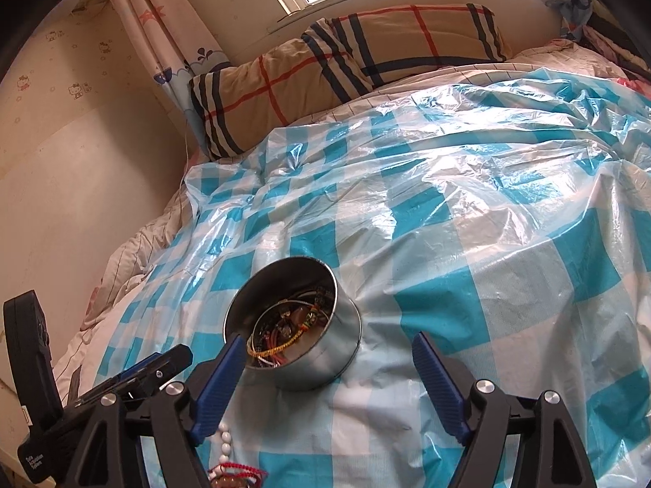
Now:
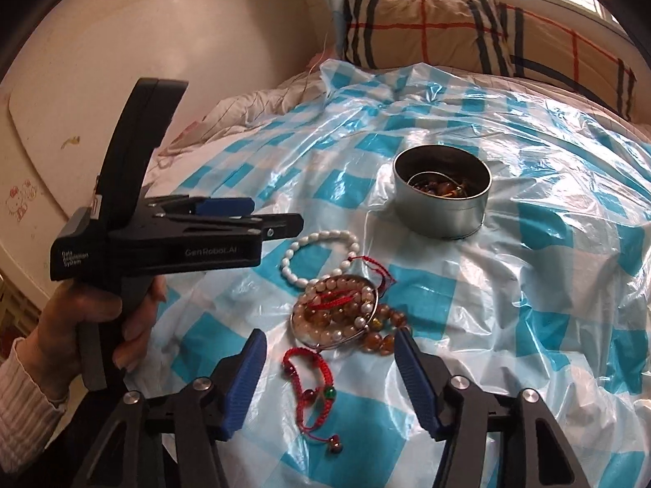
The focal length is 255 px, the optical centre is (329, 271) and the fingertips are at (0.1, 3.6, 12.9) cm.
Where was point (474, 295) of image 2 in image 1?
[358, 468]
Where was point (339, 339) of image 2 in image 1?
out of view
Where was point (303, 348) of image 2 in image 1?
out of view
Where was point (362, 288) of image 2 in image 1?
out of view
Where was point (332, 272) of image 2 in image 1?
[216, 469]
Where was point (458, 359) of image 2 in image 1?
out of view
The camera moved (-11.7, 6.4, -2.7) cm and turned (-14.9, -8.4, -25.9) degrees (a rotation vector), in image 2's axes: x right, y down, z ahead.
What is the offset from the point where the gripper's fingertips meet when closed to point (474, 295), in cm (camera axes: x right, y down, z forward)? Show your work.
Match in image 1: (358, 468)
Lens distortion: too large to triangulate
Depth ≈ 16.7 cm
Right of the camera ≈ 10.8 cm
Down from the camera ≈ 1.8 cm
From the fingertips = (right, down, depth) - fingertips = (10.8, 1.8, 16.7) - (0.1, 3.6, 12.9) = (10.7, -1.8, 3.8) cm
Would closing now pinch that exact spot? no
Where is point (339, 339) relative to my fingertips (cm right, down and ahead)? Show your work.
Match in image 1: out of view, so can't triangulate
Depth ≈ 16.4 cm
Right of the camera = (x - centre x) · depth / focal length = (339 - 329) · 16.4 / 255 = 0.6 cm
Down from the camera = (y - centre y) · depth / focal length = (339 - 271) · 16.4 / 255 = 4.4 cm
From the fingertips = (right, down, depth) - fingertips = (0.6, 4.4, 16.4) - (0.1, 3.6, 12.9) = (0.5, 0.8, 3.5) cm
Would closing now pinch that exact spot? no
